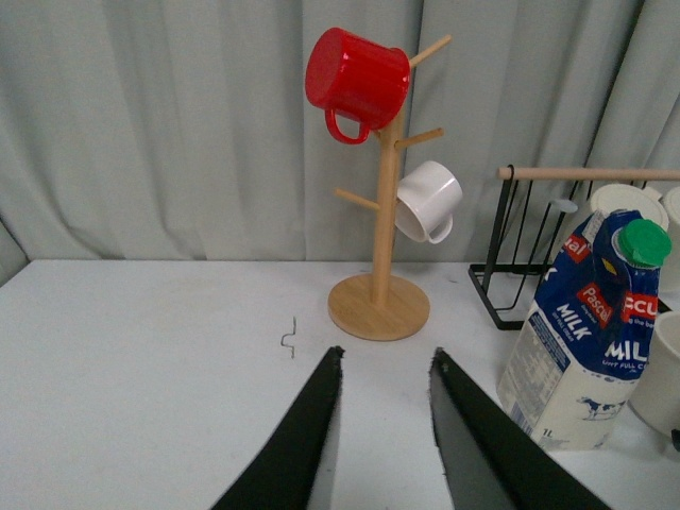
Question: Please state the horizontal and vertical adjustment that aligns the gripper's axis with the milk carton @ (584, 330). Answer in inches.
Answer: right 6.7 inches, then down 5.1 inches

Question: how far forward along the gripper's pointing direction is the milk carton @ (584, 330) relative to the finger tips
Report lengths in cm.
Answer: 16.4 centimetres

